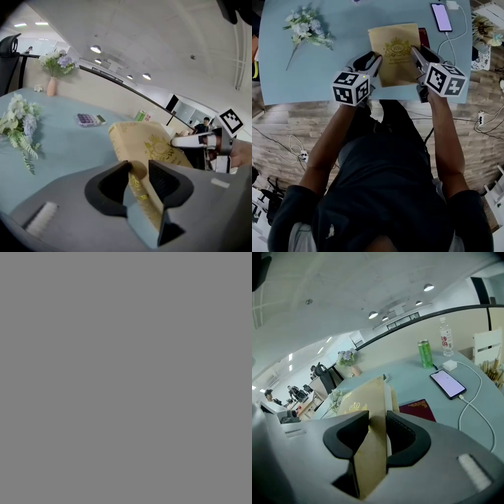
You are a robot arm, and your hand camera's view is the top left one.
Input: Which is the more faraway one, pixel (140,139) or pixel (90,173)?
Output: Pixel (140,139) is the more distant one.
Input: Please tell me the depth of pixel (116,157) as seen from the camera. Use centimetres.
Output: It's 26.7 cm away.
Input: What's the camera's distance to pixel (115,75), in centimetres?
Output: Close to 565.5 cm.
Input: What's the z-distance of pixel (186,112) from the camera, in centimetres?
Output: 398.0 cm, roughly.
